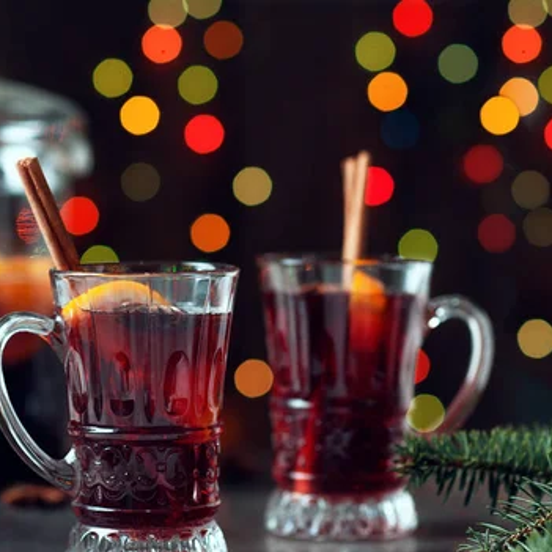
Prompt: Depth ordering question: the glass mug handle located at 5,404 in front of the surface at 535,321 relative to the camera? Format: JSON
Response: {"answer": true}

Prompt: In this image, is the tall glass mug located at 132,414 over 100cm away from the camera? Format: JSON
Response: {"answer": false}

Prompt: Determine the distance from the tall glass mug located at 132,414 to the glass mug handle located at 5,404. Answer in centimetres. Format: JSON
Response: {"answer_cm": 5.2}

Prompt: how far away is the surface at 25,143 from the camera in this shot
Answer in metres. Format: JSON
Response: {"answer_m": 0.944}

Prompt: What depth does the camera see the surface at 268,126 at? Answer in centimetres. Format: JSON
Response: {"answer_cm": 112.5}

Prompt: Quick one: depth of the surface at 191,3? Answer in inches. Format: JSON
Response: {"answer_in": 43.4}

